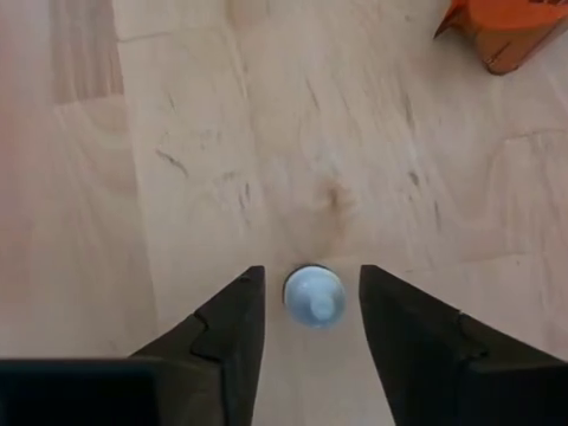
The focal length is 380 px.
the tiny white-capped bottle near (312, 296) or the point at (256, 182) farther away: the point at (256, 182)
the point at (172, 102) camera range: 15 centimetres
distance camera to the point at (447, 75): 15 centimetres
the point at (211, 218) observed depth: 14 centimetres
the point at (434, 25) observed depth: 15 centimetres
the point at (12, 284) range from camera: 14 centimetres
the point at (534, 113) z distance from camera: 15 centimetres
